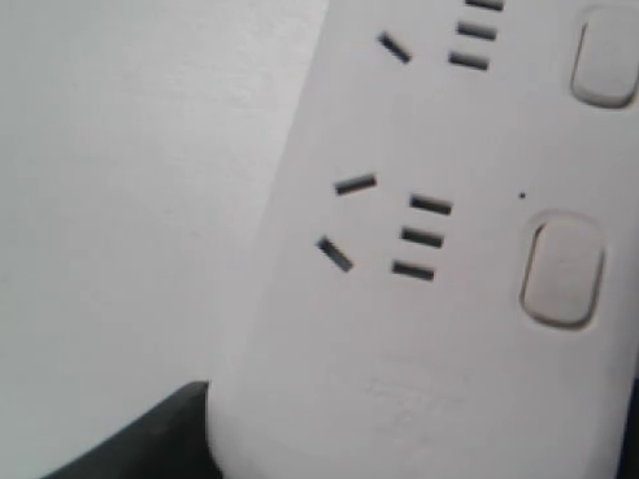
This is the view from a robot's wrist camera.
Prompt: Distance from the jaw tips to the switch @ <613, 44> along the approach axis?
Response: The forward distance from the fingertips along the approach axis to the switch @ <613, 44> is 1.1 inches.

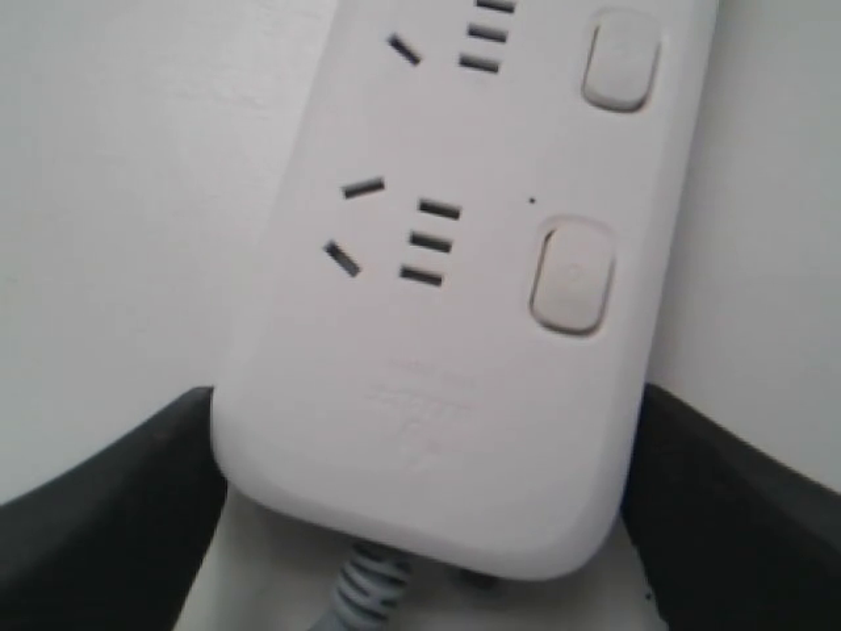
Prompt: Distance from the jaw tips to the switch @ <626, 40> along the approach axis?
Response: The forward distance from the fingertips along the approach axis to the switch @ <626, 40> is 1.1 inches.

